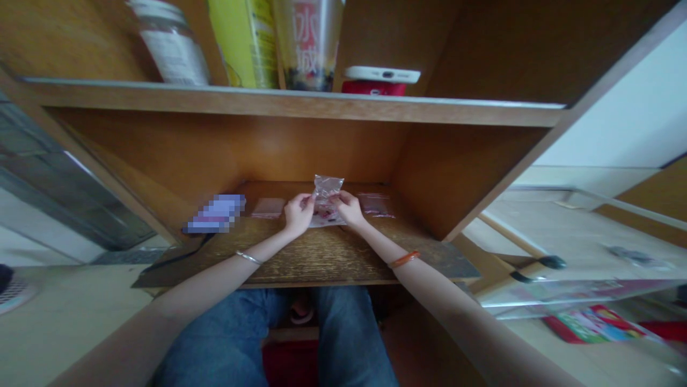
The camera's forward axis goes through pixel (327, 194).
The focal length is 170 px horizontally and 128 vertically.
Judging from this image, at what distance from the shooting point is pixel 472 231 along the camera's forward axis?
0.549 meters

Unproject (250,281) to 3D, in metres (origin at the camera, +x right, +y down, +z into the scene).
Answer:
(-0.132, 0.198, 0.294)

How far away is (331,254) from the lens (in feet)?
1.148

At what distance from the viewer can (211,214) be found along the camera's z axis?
0.401 metres

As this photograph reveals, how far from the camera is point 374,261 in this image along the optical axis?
0.336m

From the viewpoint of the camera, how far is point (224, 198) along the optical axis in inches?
17.00

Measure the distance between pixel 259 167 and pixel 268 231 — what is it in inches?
14.10

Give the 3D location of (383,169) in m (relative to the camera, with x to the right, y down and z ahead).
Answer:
(0.200, -0.123, 0.622)

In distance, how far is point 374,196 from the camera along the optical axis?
52.6 cm

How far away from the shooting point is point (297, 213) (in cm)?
35.9

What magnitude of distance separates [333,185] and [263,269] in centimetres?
26.6

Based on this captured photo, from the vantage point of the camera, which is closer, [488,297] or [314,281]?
[314,281]

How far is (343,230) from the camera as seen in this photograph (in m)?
0.416

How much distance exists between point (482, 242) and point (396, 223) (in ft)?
0.932

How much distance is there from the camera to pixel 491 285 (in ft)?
1.763

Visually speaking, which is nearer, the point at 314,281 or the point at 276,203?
the point at 314,281

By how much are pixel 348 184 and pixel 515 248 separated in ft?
1.759

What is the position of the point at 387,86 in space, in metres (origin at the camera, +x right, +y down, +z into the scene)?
(0.079, -0.190, 0.226)

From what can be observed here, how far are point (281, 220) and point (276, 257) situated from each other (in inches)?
5.08

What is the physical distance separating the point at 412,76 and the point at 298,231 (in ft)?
1.140
